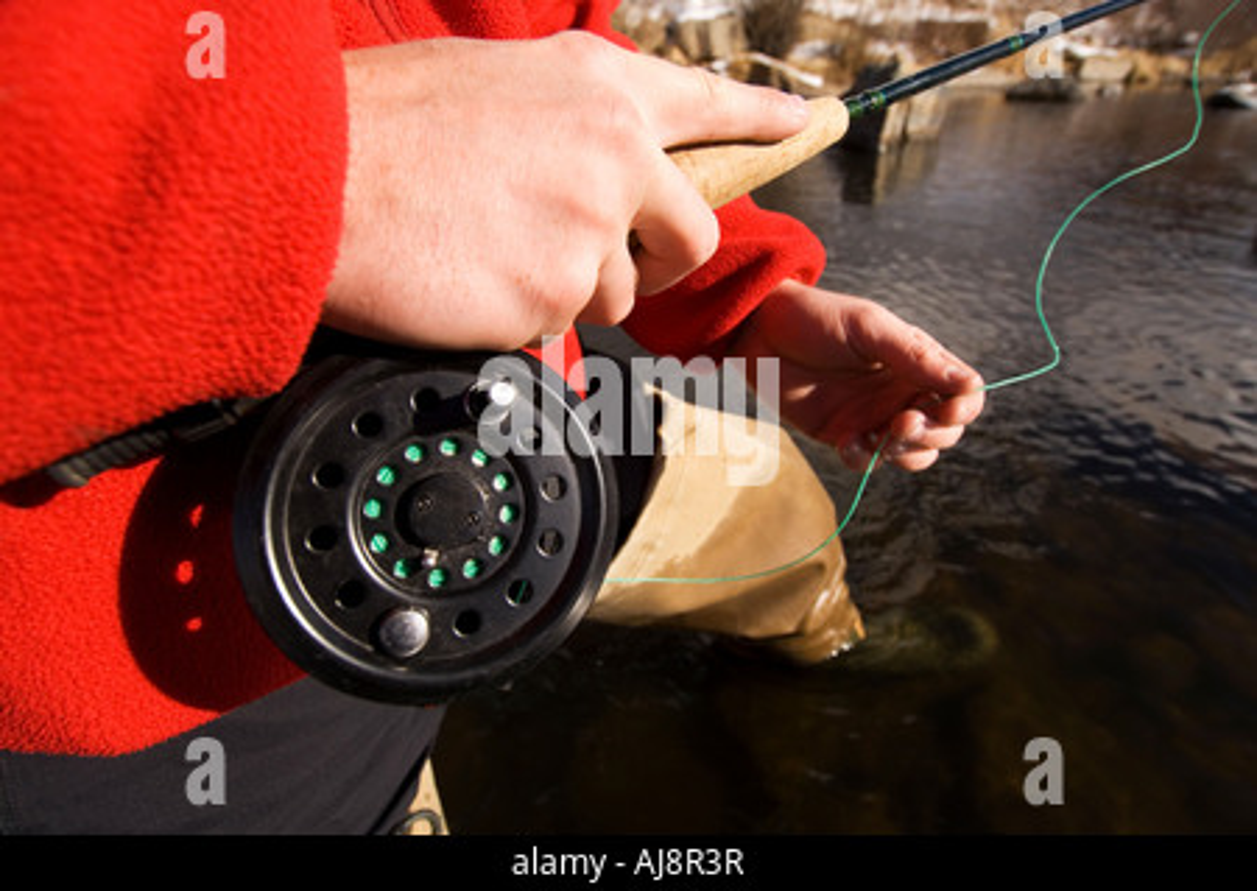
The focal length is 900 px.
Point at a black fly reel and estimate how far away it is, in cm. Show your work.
Pixel: (423, 520)
Opposite edges: (238, 562), (615, 479)
Apparent size = √((615 − 238)² + (562 − 479)²) = 386 px
Actual size ≈ 9.4 cm
Distance from the camera = focal length × actual size ÷ apparent size = 900 × 9.4 ÷ 386 = 21.9 cm
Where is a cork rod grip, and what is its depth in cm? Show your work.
Pixel: (761, 157)
Opposite edges: (691, 180), (844, 121)
Apparent size = √((844 − 691)² + (180 − 121)²) = 164 px
Actual size ≈ 4.8 cm
Distance from the camera = focal length × actual size ÷ apparent size = 900 × 4.8 ÷ 164 = 26.3 cm
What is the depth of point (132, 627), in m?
0.214
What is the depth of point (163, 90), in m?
0.151
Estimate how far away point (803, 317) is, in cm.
36.0
